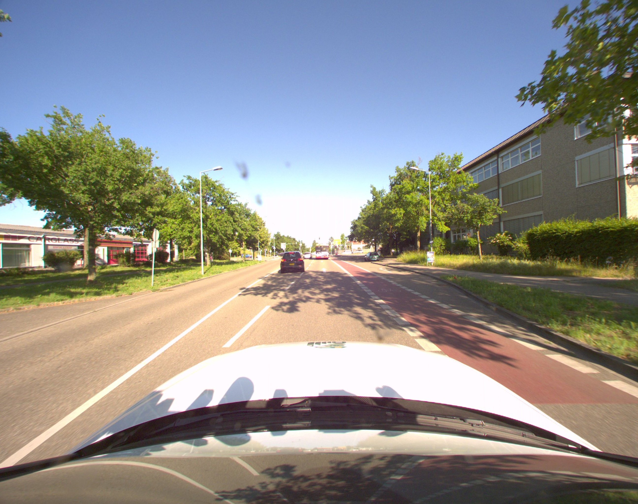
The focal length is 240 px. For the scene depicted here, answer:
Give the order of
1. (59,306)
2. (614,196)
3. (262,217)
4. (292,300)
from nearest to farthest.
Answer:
(292,300) < (59,306) < (614,196) < (262,217)

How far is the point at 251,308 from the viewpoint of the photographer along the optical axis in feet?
22.0

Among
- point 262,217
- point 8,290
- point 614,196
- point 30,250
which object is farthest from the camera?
point 262,217

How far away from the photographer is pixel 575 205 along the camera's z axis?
62.7ft

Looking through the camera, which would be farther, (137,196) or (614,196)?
(614,196)

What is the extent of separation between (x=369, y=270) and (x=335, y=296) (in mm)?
11641

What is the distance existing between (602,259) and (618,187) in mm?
8538

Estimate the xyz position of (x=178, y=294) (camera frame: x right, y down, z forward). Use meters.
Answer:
(-6.25, 1.86, 10.31)

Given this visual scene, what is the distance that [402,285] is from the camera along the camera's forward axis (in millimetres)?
10842

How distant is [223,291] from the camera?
10214 millimetres

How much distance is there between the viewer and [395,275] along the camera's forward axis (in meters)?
15.0

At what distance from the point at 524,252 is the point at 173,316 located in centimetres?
2410

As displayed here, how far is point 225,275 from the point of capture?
62.9 ft

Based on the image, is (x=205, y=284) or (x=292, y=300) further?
(x=205, y=284)

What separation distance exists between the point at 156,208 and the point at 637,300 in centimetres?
2009

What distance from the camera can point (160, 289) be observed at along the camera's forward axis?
38.7ft

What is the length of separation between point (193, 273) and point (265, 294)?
13314 millimetres

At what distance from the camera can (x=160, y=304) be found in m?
8.08

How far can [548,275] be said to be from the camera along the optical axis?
11.3 m

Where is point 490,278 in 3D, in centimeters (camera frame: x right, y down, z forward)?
(788, 131, 1126)

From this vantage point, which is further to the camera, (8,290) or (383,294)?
(8,290)

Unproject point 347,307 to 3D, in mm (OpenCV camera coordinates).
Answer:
(674, 1571, 6685)

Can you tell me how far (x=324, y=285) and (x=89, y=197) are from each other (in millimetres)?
11750
